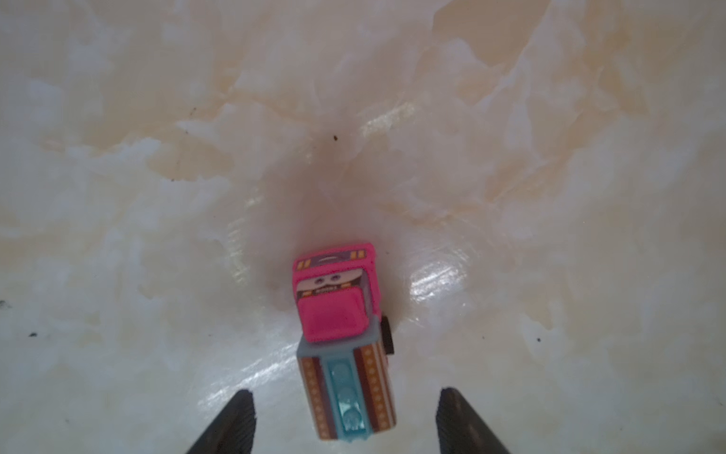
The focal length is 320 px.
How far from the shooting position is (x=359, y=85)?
4.18 inches

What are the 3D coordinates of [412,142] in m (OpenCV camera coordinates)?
(0.017, -0.028, 0.112)

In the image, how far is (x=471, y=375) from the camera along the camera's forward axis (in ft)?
0.440

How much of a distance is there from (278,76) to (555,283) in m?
0.125

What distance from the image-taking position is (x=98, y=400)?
0.403 ft

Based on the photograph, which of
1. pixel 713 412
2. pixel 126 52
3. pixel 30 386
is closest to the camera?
pixel 126 52

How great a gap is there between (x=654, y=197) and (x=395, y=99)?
0.337ft

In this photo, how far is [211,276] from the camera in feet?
0.380

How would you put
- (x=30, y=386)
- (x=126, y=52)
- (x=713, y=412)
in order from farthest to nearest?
(x=713, y=412) > (x=30, y=386) > (x=126, y=52)

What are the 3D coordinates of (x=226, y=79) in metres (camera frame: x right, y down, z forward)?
(-0.045, -0.046, 0.102)

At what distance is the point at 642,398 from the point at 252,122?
19.1 cm

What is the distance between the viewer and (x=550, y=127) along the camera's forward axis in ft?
0.377

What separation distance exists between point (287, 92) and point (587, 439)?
18.4 cm

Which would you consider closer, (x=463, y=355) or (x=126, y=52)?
(x=126, y=52)

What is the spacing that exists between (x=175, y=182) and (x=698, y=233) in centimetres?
19.5

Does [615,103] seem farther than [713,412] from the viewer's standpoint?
No

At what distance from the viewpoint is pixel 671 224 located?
12.7 centimetres

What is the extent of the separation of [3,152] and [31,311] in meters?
0.055

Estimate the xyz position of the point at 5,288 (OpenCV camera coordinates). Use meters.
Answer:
(-0.133, 0.021, 0.110)

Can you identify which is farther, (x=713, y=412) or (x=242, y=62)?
(x=713, y=412)

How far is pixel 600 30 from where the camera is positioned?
0.109 metres

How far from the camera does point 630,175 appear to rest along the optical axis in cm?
12.1

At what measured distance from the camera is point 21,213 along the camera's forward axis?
0.344 ft
